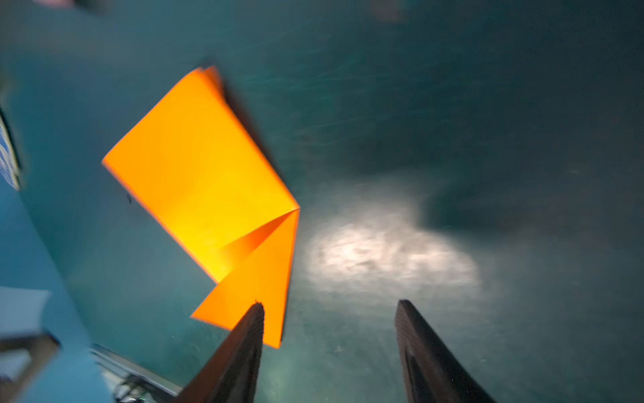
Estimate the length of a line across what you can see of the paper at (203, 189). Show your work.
Actual size: about 18.2 cm
Edge pixels: (155, 106), (283, 325)
Apparent size = sqrt((283 - 155)^2 + (325 - 106)^2) = 254 px
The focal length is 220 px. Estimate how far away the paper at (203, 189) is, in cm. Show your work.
Distance = focal length * actual size / apparent size = 220 * 18.2 / 254 = 15.8 cm
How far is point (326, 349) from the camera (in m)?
0.180
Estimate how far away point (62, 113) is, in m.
0.279
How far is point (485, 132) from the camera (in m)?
0.096
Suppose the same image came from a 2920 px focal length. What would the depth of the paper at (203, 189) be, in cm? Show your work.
Distance = focal length * actual size / apparent size = 2920 * 18.2 / 254 = 209.2 cm
